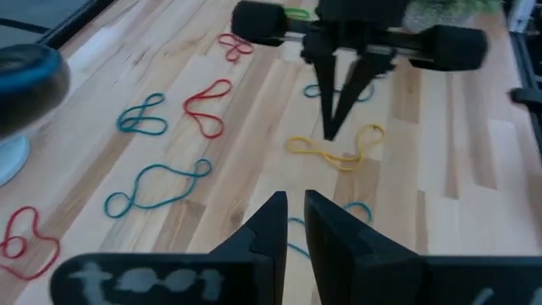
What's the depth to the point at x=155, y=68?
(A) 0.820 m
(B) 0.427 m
(B)
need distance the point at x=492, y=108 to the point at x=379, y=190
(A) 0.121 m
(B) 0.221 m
(B)
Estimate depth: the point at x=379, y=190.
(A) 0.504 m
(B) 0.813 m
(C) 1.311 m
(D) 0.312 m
(D)
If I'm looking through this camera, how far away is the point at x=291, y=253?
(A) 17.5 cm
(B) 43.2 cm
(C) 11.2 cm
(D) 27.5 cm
(D)
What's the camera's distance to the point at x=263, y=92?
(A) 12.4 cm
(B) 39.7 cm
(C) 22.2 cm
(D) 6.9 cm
(B)
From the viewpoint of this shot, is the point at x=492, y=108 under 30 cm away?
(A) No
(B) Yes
(A)
